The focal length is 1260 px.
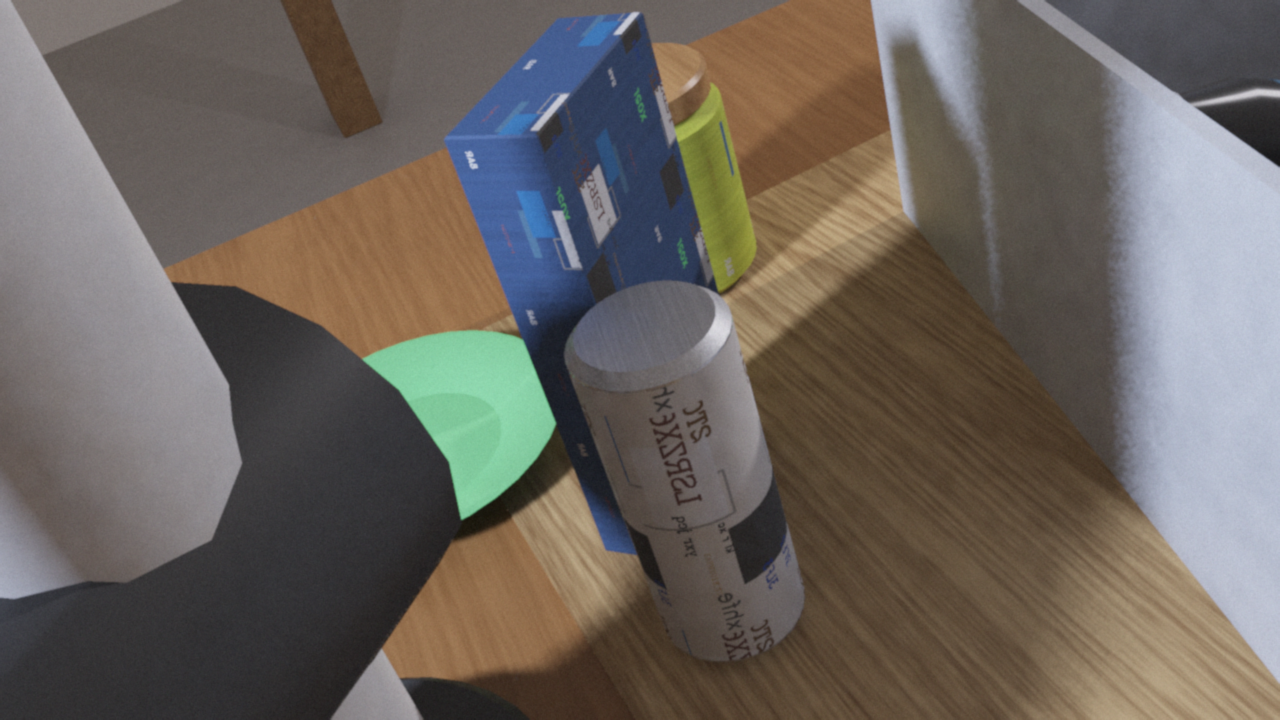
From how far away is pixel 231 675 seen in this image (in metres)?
0.27

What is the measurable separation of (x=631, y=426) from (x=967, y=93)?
8.25 inches

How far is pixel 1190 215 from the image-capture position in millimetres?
343

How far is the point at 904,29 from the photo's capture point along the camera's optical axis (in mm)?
539

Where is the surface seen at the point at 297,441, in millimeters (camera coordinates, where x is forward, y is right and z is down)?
(293, -79, 19)

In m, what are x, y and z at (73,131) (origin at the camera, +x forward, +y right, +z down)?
(0.246, -0.110, -0.045)

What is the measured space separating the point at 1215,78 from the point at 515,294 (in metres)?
0.40

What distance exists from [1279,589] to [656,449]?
0.607 ft

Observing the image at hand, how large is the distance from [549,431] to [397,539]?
0.24 meters

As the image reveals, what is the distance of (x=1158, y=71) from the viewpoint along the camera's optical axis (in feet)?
2.02

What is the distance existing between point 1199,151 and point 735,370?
0.14 meters

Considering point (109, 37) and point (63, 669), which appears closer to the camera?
point (63, 669)

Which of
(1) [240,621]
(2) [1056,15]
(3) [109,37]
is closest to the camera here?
(1) [240,621]

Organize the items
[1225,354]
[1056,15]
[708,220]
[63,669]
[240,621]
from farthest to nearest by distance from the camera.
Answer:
[708,220], [1056,15], [1225,354], [240,621], [63,669]

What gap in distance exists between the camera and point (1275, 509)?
1.152 feet

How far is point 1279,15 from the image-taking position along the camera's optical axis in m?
0.61

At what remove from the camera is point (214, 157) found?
3.27m

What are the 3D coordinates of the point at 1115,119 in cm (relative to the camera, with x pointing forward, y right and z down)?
(36.9, 13.9, -7.0)

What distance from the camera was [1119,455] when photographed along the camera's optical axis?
0.46 m

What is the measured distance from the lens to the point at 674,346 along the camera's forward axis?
372 millimetres

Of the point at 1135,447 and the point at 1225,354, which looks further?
the point at 1135,447

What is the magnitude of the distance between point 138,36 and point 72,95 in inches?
16.36

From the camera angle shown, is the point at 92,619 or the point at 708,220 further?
the point at 708,220
